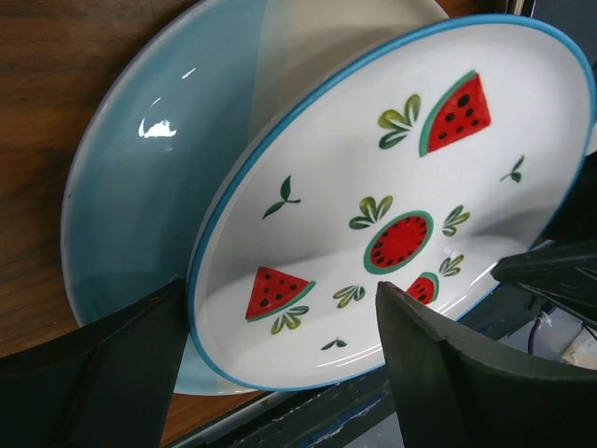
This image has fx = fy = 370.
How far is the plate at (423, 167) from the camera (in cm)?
13.9
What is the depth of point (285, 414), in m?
0.26
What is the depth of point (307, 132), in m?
0.11
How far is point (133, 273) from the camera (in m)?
0.13
